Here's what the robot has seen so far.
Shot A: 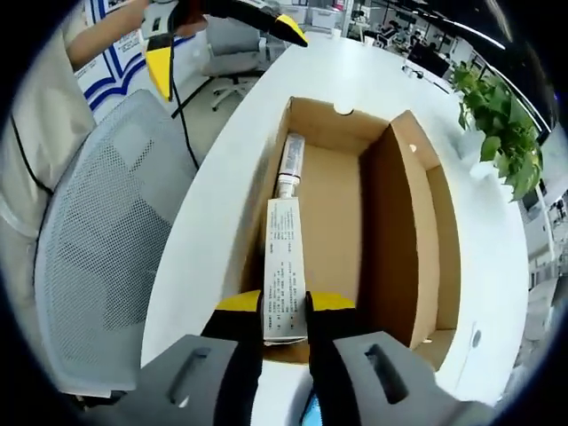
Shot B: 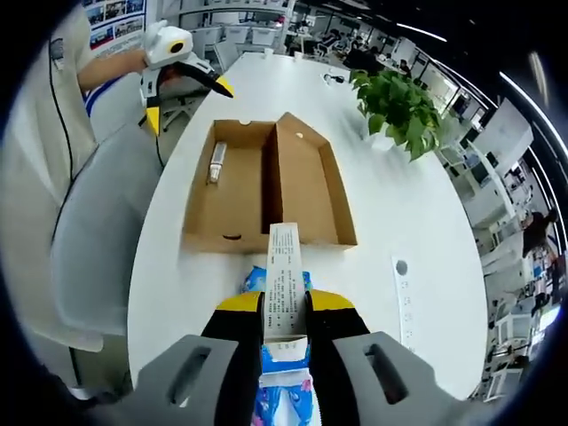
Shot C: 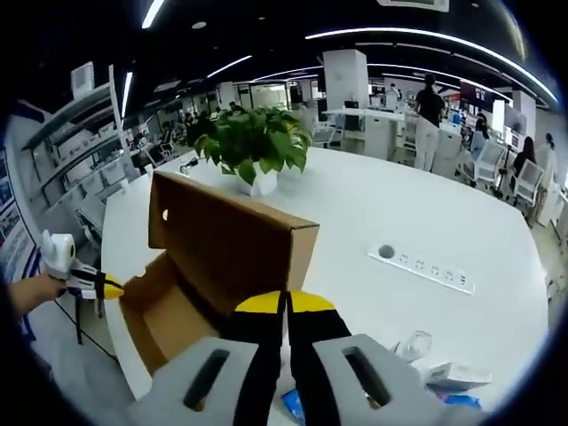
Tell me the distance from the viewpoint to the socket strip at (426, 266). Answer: 30.9 cm
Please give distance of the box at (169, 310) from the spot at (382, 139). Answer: 311.6 cm
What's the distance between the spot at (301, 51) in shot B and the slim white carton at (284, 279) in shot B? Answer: 558.8 cm
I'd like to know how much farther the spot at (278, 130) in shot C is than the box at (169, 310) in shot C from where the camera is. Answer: 22.5 cm
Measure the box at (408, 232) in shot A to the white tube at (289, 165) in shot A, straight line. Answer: 16.9 cm
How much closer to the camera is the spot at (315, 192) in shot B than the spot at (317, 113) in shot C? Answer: 469.3 cm
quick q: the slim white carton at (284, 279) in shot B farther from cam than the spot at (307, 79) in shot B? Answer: nope
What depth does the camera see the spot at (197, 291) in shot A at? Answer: 20.0 cm
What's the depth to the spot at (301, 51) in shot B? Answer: 366.1 cm
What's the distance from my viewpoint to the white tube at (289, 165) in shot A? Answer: 24.5 cm
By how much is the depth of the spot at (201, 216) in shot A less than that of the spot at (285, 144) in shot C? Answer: 25.0 cm
